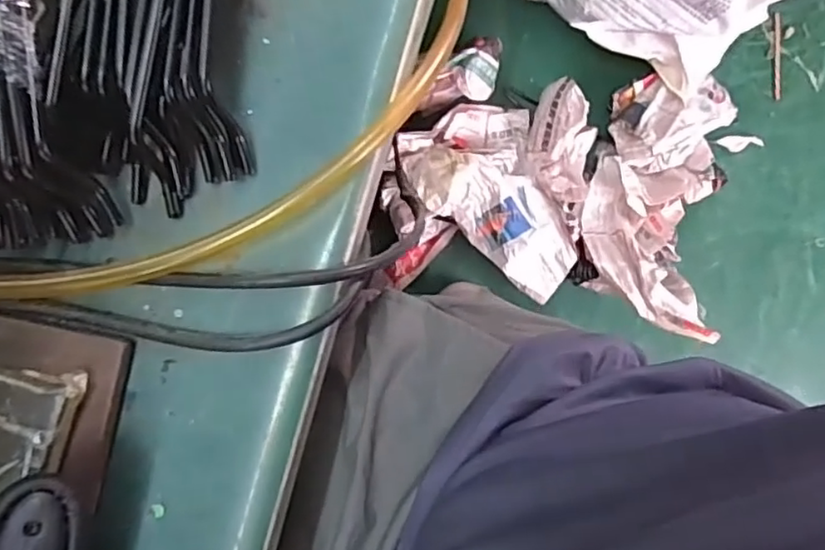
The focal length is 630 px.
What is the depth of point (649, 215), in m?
0.937
